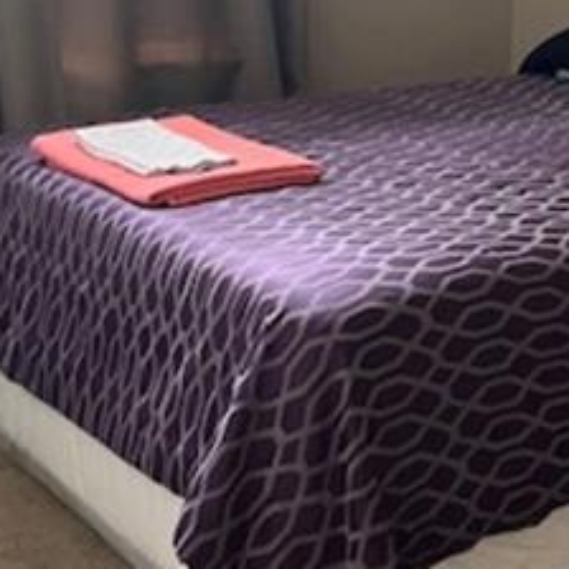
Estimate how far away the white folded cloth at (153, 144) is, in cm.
279.0
